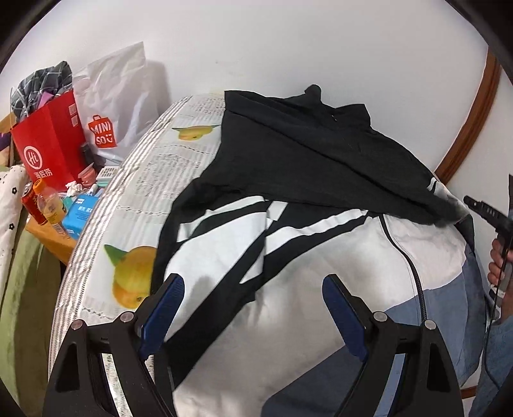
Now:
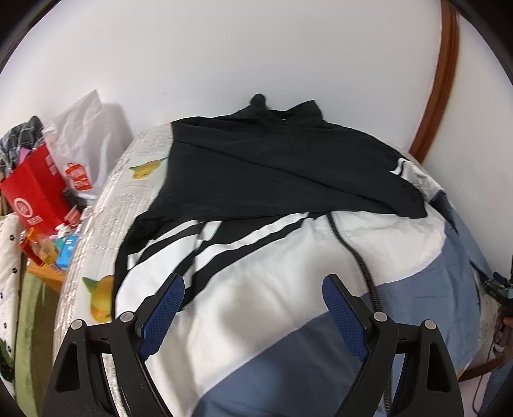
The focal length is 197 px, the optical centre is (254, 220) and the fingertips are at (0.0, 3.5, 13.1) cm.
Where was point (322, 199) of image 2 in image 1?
[379, 200]
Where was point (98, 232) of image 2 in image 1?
[132, 191]
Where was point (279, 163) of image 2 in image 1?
[338, 156]
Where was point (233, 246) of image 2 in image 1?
[306, 232]
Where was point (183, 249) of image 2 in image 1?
[256, 226]
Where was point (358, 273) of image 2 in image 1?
[410, 276]
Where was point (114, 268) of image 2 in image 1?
[159, 236]
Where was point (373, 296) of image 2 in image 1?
[421, 300]
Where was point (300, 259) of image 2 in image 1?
[367, 255]
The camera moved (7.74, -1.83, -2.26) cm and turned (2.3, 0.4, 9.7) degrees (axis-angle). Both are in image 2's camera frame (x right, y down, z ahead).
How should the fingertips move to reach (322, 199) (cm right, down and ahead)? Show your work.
Match in image 1: (379, 200)
Lens distortion: too large to triangulate
Estimated depth ≈ 28.9 cm
Right of the camera ≈ 10.5 cm
Down from the camera ≈ -3.3 cm
Offset = (right, down, depth) - fingertips = (10.5, -3.3, 28.9) - (0.0, 3.5, 13.1) = (10.5, -6.8, 15.8) cm
Would the fingertips close on that exact spot? no
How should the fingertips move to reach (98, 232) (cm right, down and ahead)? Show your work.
Match in image 1: (132, 191)
Lens distortion: too large to triangulate
Estimated depth ≈ 22.0 cm
Right of the camera ≈ -22.7 cm
Down from the camera ≈ 1.8 cm
Offset = (right, down, depth) - fingertips = (-22.7, 1.8, 22.0) - (0.0, 3.5, 13.1) = (-22.7, -1.7, 8.9) cm
Would the fingertips close on that exact spot? no
